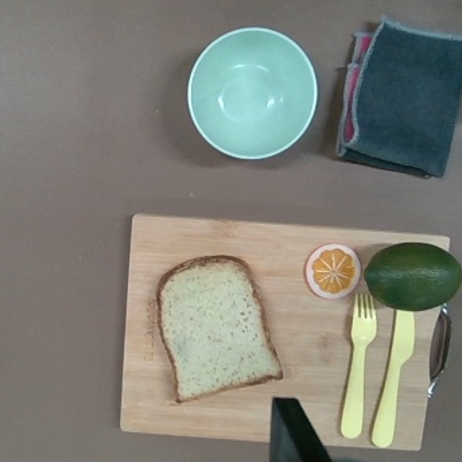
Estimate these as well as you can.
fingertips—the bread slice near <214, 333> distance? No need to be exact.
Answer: Around 0.38 m.
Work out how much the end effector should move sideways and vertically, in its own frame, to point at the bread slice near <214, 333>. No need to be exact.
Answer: 0.07 m to the right, 0.10 m down.
